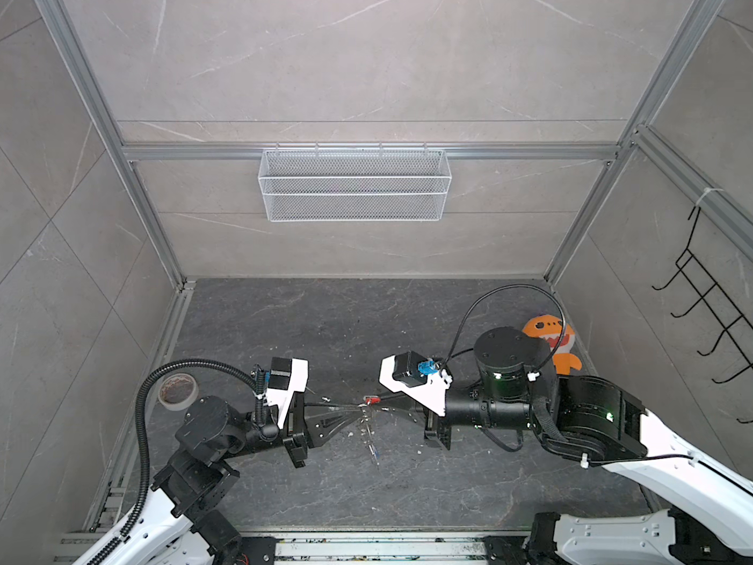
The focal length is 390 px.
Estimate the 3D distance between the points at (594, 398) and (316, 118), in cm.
78.6
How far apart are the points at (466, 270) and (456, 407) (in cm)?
85.2
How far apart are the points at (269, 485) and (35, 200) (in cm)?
70.6
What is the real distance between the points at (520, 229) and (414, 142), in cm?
42.2
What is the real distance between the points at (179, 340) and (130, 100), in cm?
58.5
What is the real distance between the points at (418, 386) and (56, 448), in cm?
74.1
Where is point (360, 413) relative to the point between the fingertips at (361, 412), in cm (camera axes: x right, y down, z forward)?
-0.2, 0.0, -0.4
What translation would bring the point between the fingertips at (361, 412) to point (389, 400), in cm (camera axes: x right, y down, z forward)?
3.5, -2.5, -4.0
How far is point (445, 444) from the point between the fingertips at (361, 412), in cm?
12.3
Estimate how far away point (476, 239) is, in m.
1.16
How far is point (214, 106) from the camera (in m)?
0.86
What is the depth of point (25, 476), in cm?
69.1
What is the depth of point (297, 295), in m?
1.19
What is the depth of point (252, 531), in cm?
79.9
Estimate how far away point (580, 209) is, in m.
1.07
